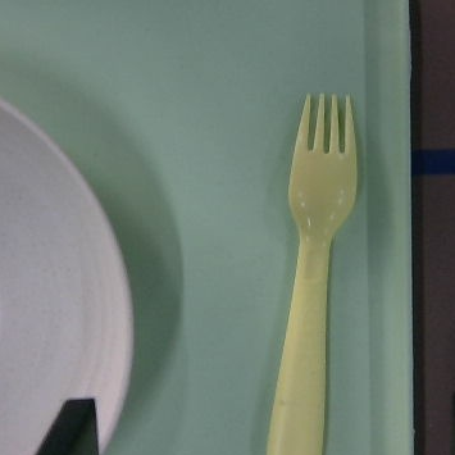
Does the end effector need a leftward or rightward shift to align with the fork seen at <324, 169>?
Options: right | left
right
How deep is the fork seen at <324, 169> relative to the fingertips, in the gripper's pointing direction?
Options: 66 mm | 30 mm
66 mm
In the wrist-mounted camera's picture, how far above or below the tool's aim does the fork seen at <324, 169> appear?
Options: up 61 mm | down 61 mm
up 61 mm
